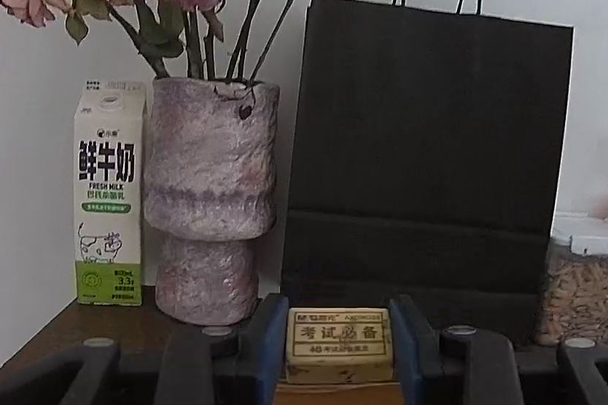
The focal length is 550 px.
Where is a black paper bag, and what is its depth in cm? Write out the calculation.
Pixel: (427, 148)
Edges: (293, 154), (556, 185)
Span in the image = sqrt((556 - 293)**2 + (185 - 154)**2) = 265 px
Actual span ~ 24.5 cm
Depth = focal length * actual span / span in the image = 550 * 24.5 / 265 = 50.8 cm
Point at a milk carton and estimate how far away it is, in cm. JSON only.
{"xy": [108, 122], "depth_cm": 49.8}
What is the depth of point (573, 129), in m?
0.593
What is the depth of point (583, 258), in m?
0.505
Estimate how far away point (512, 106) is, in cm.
48.0
